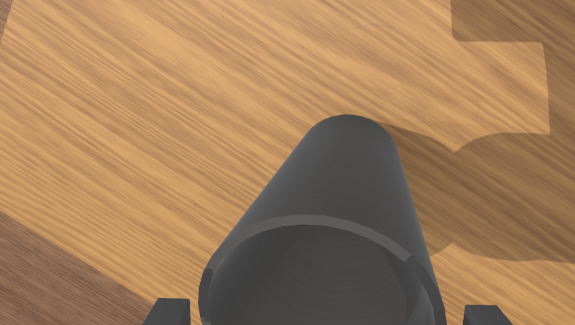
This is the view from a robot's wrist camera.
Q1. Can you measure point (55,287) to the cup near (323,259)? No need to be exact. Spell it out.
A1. one thousand five hundred four millimetres

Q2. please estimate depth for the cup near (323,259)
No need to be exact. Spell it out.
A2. two hundred thirteen millimetres

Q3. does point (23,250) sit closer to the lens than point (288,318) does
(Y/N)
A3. N

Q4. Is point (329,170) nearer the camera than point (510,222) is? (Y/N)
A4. Y

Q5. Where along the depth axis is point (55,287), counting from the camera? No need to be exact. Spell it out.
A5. one thousand four hundred ninety millimetres

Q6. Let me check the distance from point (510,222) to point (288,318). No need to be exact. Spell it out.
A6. one hundred twenty-six millimetres

